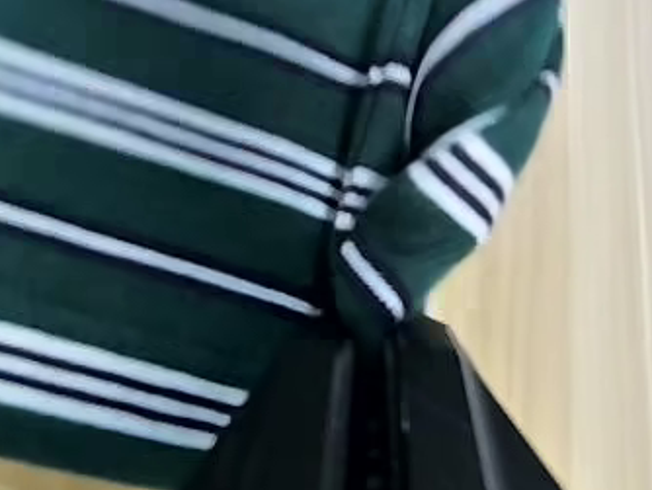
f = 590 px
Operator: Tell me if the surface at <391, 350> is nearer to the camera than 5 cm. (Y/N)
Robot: N.
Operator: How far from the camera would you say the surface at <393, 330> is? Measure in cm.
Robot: 8.1
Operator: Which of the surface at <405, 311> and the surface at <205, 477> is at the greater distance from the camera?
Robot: surface at <405, 311>
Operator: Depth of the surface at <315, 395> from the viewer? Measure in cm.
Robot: 6.9
